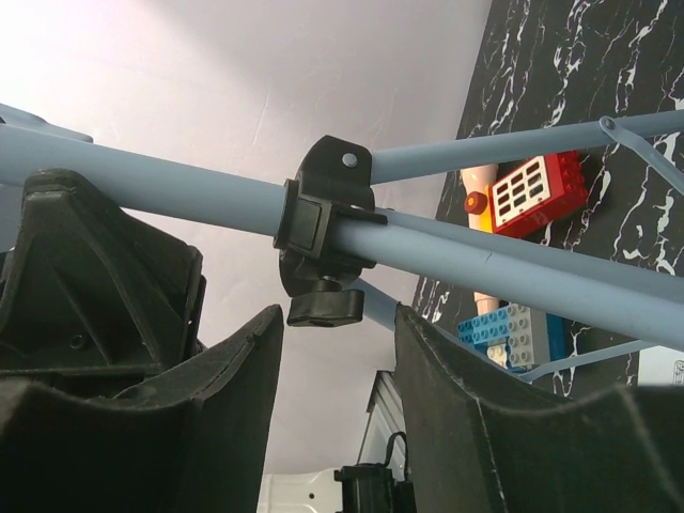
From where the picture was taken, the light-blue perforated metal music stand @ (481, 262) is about 5.4 in away.
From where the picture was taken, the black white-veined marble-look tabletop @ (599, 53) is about 16.9 in away.
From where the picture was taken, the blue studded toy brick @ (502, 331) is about 17.0 in away.
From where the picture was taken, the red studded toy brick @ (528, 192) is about 17.2 in away.
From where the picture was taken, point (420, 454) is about 4.1 in away.
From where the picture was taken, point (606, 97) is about 16.1 in away.
